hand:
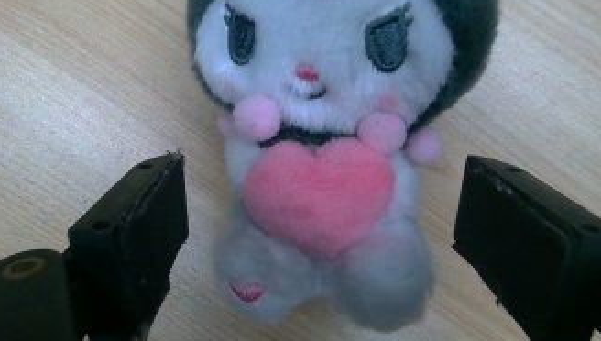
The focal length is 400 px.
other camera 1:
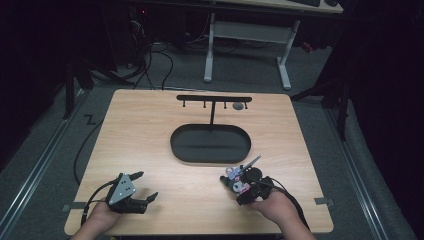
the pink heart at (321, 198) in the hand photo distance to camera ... 0.079 m.
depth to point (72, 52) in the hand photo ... 0.123 m.
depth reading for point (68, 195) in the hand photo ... 0.128 m.
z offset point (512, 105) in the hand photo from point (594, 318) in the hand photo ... 0.061 m.
